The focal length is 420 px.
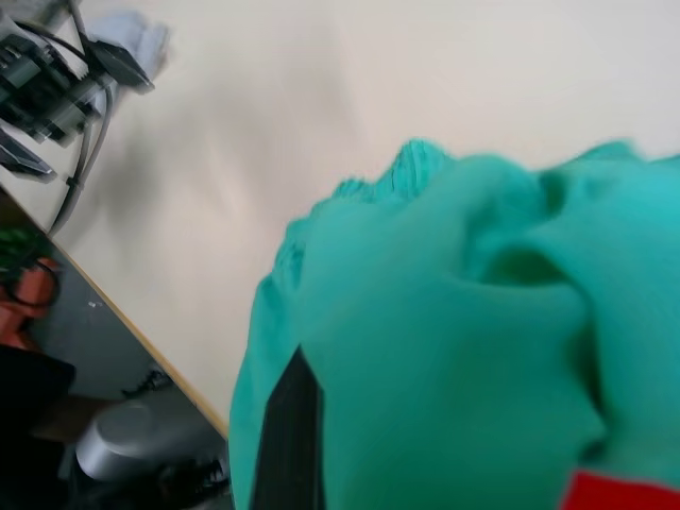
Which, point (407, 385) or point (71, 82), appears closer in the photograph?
point (407, 385)

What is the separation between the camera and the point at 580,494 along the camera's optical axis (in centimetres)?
8.6

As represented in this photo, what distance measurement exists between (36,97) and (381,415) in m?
0.293

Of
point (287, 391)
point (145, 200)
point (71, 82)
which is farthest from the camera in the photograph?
point (145, 200)

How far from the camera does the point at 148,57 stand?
17.55 inches

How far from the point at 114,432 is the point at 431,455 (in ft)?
1.583

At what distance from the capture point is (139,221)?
0.362m

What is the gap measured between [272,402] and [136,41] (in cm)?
52.5

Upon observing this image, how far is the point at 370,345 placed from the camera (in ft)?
0.255

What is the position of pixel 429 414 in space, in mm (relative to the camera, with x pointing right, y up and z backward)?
(17, -31, -78)

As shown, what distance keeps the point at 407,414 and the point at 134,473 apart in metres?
0.487

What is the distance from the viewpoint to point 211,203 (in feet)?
1.084

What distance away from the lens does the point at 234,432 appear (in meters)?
0.109

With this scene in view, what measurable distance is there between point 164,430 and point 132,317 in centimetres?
20.1

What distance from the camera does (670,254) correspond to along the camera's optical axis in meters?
0.087

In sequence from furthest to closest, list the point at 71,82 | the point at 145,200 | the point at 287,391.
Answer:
the point at 145,200, the point at 71,82, the point at 287,391

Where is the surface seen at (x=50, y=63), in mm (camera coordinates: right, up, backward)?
(-179, 118, -255)

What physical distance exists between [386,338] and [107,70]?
30.4cm

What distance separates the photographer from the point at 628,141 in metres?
0.189

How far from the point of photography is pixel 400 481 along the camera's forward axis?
0.239ft

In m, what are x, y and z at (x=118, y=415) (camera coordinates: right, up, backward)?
(-0.248, -0.184, -0.461)

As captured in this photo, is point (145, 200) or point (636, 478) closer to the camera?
point (636, 478)
